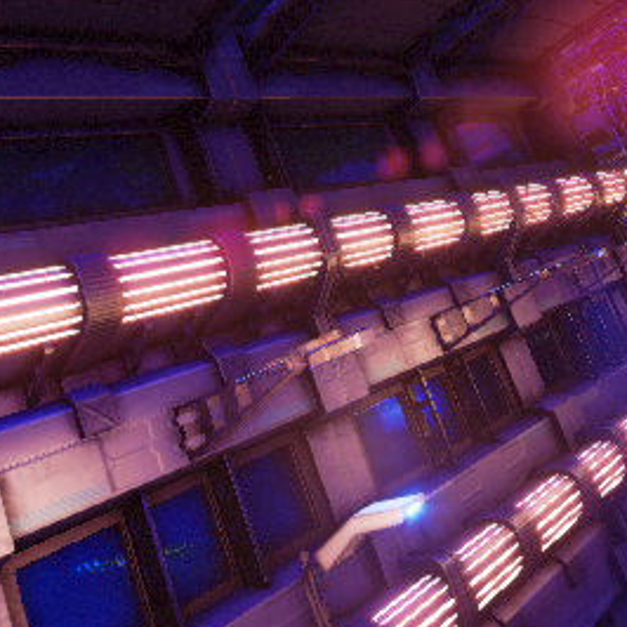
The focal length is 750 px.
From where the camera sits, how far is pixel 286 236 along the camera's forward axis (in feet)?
32.2

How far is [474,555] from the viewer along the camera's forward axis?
10322mm

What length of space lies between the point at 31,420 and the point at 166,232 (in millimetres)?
2830

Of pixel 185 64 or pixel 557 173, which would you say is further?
pixel 557 173

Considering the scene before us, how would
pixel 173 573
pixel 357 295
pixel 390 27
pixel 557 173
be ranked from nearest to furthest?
pixel 173 573
pixel 357 295
pixel 390 27
pixel 557 173

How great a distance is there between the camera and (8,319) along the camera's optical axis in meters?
7.28

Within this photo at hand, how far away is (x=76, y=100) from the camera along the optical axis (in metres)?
9.43

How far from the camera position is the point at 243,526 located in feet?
31.1

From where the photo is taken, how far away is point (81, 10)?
29.3 feet

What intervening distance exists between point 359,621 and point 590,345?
378 inches

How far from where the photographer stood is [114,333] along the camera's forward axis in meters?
8.19

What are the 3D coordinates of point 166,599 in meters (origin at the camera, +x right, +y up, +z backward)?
(-1.62, -3.09, -9.20)

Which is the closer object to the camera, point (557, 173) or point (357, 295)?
point (357, 295)

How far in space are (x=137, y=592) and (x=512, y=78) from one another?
13465mm

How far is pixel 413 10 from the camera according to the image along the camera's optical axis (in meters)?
12.3

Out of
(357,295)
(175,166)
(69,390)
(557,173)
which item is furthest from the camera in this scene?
(557,173)

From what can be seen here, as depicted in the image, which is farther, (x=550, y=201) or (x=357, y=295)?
(x=550, y=201)

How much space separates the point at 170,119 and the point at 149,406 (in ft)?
14.1

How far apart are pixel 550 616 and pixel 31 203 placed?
954 centimetres

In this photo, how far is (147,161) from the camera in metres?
10.7

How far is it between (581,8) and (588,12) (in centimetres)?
56

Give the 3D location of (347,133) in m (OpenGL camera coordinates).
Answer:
(0.65, 3.42, -13.67)

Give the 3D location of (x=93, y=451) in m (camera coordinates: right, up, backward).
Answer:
(-2.28, -1.35, -8.36)
